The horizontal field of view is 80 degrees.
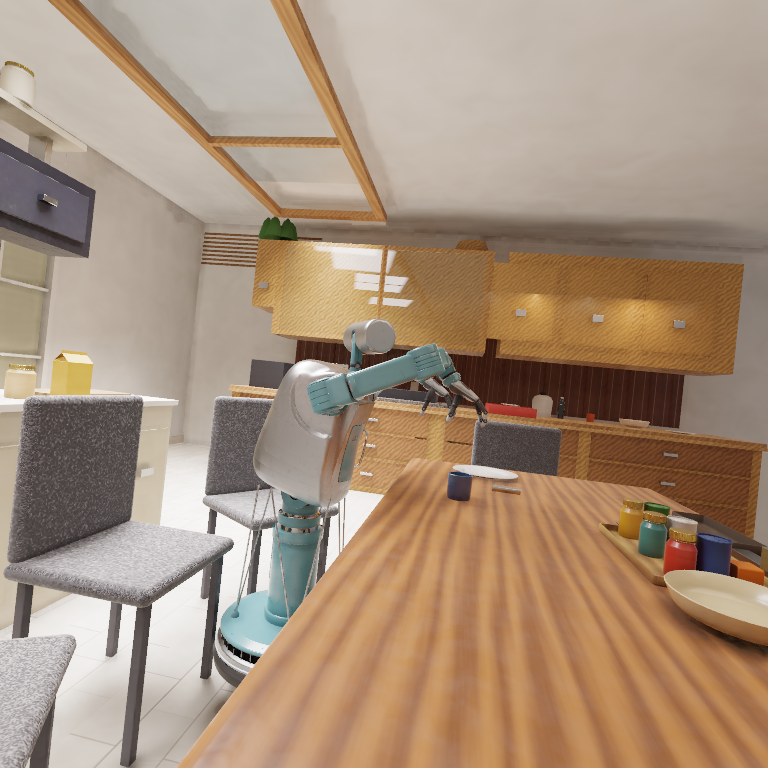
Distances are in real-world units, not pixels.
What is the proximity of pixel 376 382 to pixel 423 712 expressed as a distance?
2.811 feet

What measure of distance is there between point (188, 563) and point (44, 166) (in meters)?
2.228

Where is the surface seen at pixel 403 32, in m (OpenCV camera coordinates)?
(0.112, -2.019, 2.610)

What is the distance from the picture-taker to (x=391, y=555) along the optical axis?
0.923 metres

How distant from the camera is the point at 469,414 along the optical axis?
440.8cm

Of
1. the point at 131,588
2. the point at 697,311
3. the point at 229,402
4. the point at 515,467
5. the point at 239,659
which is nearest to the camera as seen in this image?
the point at 131,588

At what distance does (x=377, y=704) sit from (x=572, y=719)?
0.214 metres

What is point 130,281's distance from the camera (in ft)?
16.928

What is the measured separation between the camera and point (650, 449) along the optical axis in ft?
13.563

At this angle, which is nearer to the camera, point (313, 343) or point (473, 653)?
point (473, 653)

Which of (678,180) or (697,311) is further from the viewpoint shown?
(697,311)

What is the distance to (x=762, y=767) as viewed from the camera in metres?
0.456

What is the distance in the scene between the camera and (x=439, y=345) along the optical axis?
4860 mm

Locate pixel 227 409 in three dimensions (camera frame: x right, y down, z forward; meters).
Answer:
(-0.746, 0.122, 2.166)

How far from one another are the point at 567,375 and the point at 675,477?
178.2 centimetres

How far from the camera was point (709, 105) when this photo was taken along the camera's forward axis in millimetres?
2950

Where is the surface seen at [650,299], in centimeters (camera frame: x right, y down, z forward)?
(264.2, -83.8, 450.6)

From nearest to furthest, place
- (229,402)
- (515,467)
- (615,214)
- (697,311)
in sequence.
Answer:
(229,402) < (515,467) < (697,311) < (615,214)

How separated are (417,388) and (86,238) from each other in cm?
397.5

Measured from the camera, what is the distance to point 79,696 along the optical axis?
4.773 feet

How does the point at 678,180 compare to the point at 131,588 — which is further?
the point at 678,180

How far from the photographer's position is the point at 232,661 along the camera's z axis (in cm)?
137.8

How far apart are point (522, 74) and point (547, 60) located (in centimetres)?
17.5
